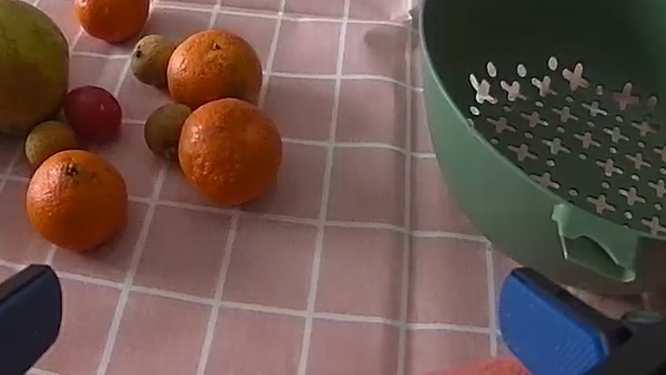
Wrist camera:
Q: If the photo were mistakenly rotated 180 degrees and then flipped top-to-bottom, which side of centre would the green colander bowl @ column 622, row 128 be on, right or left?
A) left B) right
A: A) left
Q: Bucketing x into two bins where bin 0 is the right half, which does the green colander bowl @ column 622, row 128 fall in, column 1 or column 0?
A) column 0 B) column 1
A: A) column 0
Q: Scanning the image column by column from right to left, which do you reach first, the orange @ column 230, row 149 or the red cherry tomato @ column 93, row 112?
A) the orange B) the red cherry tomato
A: A) the orange
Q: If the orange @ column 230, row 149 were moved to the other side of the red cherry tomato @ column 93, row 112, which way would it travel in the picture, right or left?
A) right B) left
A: B) left
